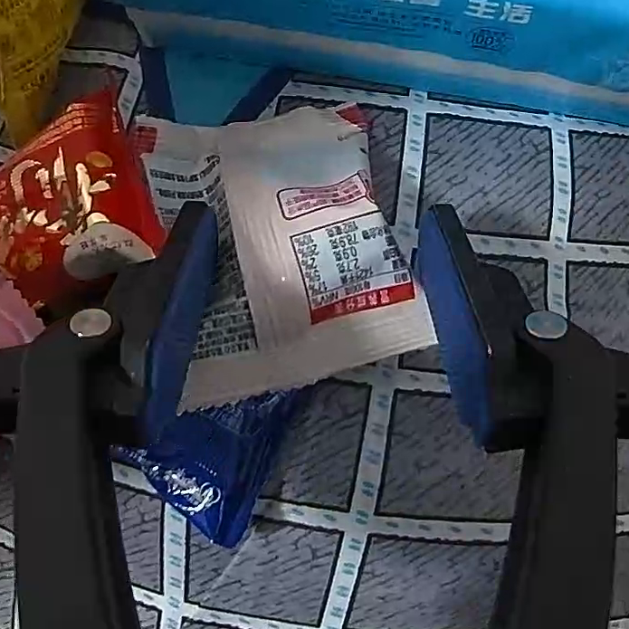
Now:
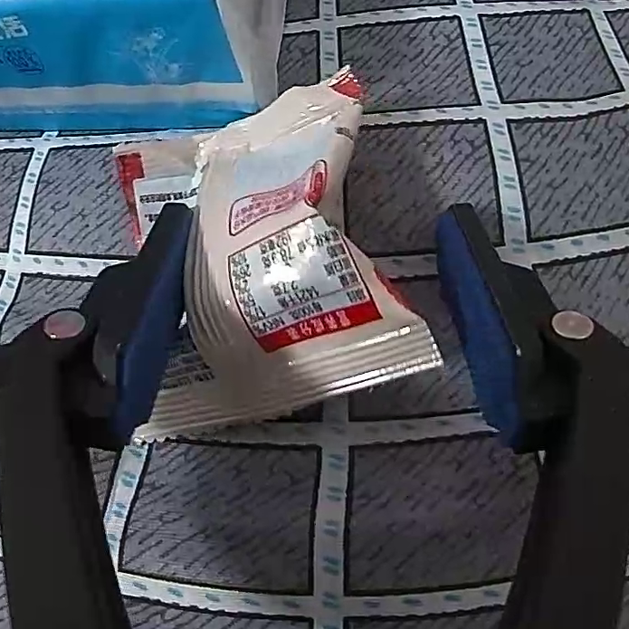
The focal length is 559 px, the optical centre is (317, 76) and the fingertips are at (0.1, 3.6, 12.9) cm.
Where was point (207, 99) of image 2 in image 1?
[626, 103]
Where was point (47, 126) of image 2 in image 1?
[417, 85]
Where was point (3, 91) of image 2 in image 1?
[411, 53]
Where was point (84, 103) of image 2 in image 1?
[506, 82]
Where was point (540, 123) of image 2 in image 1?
out of view
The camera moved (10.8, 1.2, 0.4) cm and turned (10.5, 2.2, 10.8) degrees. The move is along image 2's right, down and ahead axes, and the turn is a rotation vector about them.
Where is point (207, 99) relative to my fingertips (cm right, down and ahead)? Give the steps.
In image 1: (626, 103)
Lens distortion: too large to triangulate
Depth ~ 13.4 cm
Right of the camera = (x - centre x) * depth / focal length = (207 - 317) * 13.4 / 559 = -2.6 cm
Down from the camera = (y - centre y) * depth / focal length = (99 - 76) * 13.4 / 559 = 0.6 cm
Offset = (right, down, depth) - fingertips = (-2.6, 0.6, 13.4) - (0.1, 3.6, 12.9) = (-2.7, -3.0, 0.5) cm
Between the fingers? no
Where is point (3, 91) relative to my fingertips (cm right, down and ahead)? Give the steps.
In image 1: (411, 53)
Lens distortion: too large to triangulate
Depth ~ 13.8 cm
Right of the camera ~ -8.8 cm
Down from the camera ~ 0.4 cm
Offset = (right, down, depth) - fingertips = (-8.8, 0.4, 13.8) - (0.1, 3.6, 12.9) = (-8.9, -3.2, 0.9) cm
Between the fingers? no
